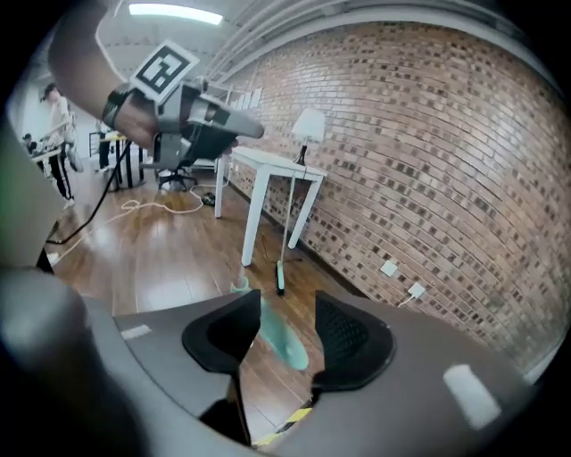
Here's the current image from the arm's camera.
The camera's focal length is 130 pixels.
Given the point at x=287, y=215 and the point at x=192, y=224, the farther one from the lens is the point at x=192, y=224.
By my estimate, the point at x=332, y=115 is 86.7 cm from the camera.
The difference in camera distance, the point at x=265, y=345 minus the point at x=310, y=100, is -41.6 cm.
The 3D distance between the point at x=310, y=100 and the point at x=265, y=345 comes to 182.1 cm.
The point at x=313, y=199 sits 106.8 cm from the camera.
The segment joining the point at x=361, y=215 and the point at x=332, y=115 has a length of 82.0 cm.
